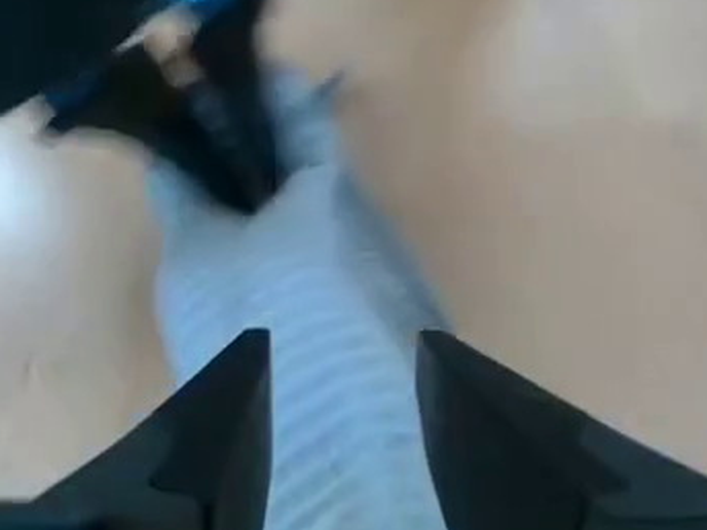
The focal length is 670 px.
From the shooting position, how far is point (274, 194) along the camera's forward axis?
24.1cm

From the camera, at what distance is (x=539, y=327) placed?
202mm

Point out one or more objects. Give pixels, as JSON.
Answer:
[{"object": "cloth", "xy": [296, 339]}]

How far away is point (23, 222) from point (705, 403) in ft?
0.880

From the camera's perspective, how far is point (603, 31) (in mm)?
257

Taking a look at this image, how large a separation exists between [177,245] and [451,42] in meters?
0.138

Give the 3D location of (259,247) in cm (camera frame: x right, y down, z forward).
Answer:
(-3.2, -0.6, 22.2)

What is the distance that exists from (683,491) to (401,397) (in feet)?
0.378

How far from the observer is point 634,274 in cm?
20.4

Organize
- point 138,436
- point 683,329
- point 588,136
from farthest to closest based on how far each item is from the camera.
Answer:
point 588,136 → point 683,329 → point 138,436

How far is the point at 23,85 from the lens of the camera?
152 mm

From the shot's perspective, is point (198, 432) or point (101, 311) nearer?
point (198, 432)

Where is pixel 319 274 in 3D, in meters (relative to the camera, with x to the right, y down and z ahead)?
(-0.011, 0.003, 0.205)

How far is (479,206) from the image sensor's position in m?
0.230

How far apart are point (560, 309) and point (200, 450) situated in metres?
0.156

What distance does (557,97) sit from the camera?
246mm

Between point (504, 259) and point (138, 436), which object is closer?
point (138, 436)

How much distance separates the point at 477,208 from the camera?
230 mm
